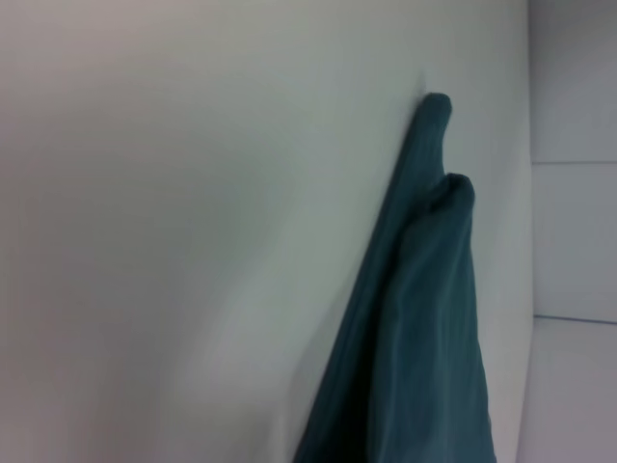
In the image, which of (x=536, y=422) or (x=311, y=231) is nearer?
(x=311, y=231)

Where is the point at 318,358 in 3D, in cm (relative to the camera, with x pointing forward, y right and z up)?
(22.0, 0.6, -4.6)

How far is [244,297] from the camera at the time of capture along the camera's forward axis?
6.66 inches

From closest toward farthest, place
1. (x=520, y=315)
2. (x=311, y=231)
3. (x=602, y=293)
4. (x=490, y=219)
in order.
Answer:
1. (x=311, y=231)
2. (x=490, y=219)
3. (x=520, y=315)
4. (x=602, y=293)

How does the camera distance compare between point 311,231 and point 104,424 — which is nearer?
point 104,424

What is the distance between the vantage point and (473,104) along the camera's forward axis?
504mm

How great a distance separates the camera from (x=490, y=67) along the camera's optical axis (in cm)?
57.6

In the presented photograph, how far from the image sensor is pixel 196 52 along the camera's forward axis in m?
0.14

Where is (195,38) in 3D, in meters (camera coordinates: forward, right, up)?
(0.143, -0.026, 0.048)

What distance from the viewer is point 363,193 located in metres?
0.26

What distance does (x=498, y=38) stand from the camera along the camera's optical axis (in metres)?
0.62

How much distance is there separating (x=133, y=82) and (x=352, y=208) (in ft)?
0.45

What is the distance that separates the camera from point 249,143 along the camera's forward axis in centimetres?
16.9

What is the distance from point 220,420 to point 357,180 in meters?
0.13

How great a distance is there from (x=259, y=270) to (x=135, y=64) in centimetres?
7.4

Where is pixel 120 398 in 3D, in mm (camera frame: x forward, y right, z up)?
(124, -38, -34)

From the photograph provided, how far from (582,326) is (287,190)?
1164mm

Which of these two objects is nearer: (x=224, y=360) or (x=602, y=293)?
(x=224, y=360)

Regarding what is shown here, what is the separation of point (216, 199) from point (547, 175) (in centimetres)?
98.8

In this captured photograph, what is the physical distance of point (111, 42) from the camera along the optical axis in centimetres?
11.8

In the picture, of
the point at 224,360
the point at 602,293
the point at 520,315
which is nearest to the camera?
the point at 224,360

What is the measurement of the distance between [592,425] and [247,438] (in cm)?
102.9

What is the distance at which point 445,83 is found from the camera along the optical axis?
1.323 feet
